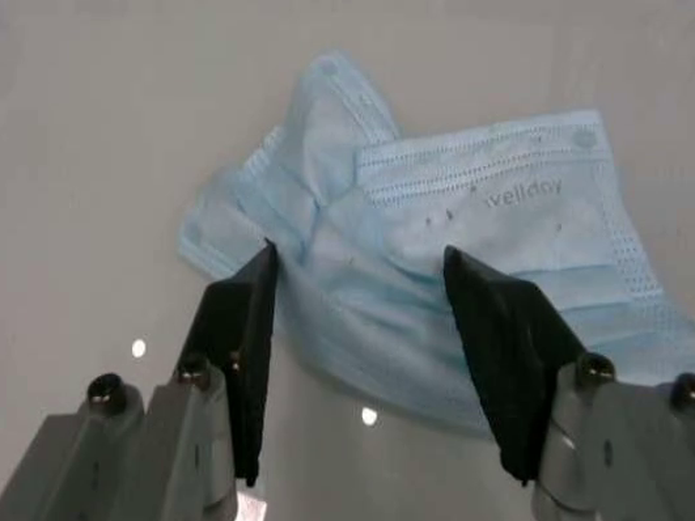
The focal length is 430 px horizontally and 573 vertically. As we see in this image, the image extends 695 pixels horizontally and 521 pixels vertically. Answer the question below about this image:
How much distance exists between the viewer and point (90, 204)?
16.4cm

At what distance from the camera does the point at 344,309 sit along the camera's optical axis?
0.13m

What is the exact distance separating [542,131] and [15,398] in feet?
0.63

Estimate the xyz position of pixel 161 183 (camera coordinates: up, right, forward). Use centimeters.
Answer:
(2.3, -7.4, 16.5)

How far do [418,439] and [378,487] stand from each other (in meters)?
0.01

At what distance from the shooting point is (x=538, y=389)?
0.09 m

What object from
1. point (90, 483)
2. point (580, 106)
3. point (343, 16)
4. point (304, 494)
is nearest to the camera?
point (90, 483)

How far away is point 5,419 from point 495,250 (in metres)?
0.17

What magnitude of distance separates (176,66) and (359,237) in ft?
0.39

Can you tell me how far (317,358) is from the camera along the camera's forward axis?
131 mm

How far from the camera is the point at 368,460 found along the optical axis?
0.12m

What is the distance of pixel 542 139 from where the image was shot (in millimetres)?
154

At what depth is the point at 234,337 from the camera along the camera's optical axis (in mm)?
94

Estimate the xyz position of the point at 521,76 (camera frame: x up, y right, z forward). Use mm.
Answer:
(54, 68, 172)

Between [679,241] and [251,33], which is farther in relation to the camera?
[251,33]

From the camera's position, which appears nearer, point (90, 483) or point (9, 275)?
point (90, 483)

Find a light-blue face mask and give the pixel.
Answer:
[507,229]

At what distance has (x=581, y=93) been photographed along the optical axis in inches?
6.52
